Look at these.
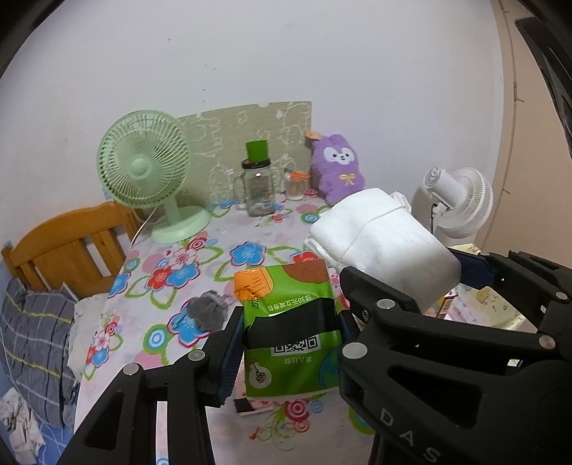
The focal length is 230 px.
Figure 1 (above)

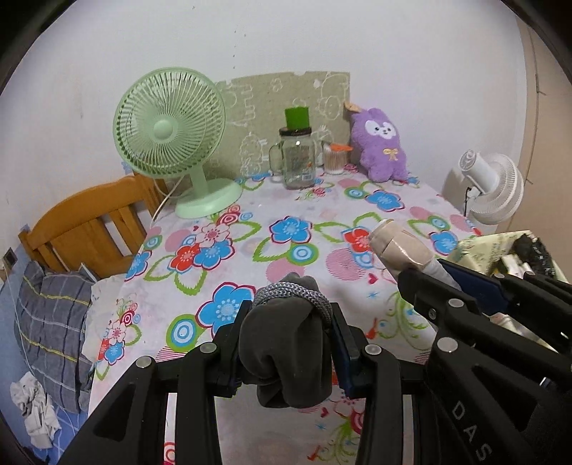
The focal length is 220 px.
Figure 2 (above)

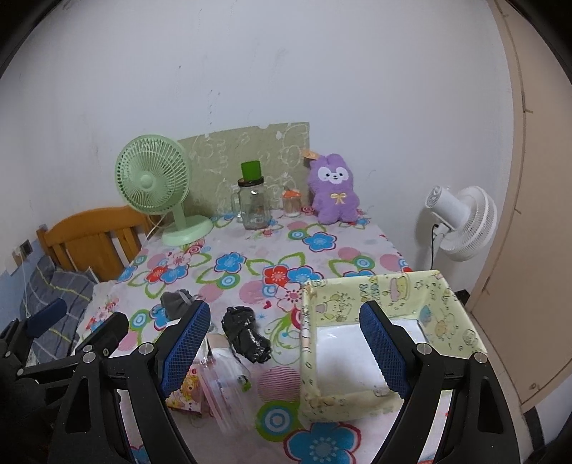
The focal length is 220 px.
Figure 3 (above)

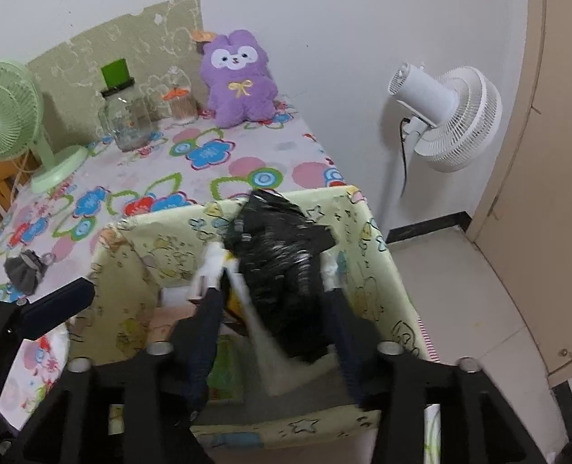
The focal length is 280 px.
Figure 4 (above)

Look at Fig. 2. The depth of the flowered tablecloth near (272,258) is 33 cm.
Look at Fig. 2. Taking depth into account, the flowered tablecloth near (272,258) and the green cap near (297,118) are 30 cm apart.
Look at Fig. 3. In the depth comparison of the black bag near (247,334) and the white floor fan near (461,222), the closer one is the black bag.
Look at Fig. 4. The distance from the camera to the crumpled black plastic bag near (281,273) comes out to 14 cm.
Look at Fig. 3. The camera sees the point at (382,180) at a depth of 70 cm.
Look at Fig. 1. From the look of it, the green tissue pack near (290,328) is 10 cm from the camera.
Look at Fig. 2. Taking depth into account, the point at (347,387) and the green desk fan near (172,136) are 39 cm apart.
